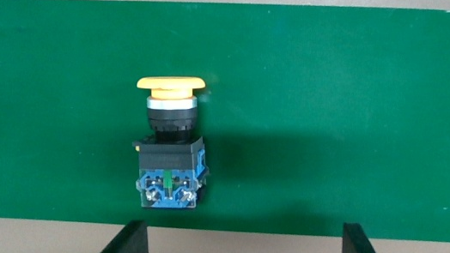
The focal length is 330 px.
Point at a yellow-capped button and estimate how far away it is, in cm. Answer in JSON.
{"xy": [167, 87], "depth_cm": 19.2}
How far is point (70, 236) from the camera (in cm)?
30.4
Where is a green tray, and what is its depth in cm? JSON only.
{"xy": [392, 121], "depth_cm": 21.0}
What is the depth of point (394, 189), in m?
0.214
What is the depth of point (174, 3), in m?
0.208
